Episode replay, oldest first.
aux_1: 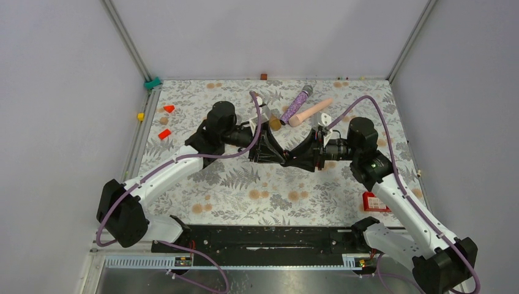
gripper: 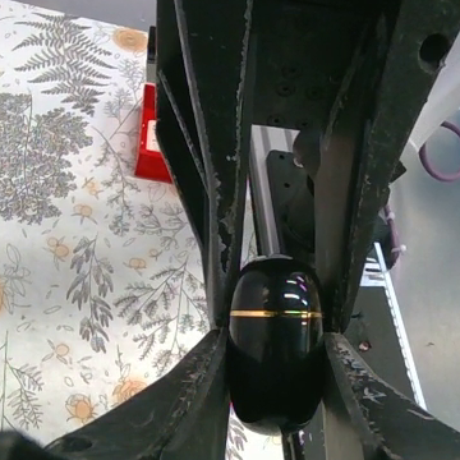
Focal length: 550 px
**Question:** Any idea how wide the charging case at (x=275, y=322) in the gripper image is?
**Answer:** roughly 2cm

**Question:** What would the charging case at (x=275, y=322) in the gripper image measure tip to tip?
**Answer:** It's about 4cm long.

